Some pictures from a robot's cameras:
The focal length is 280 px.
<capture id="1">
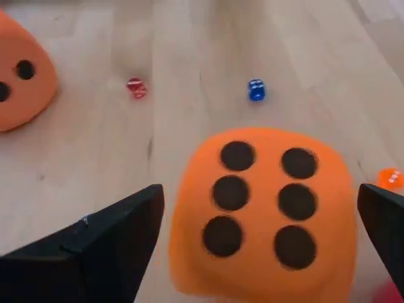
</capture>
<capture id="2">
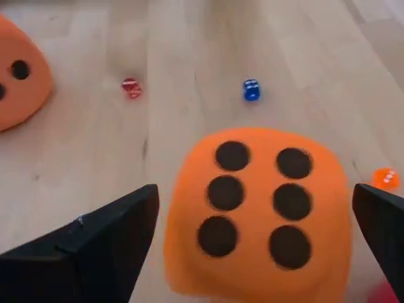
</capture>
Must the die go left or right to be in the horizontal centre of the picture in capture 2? Right
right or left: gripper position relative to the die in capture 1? Right
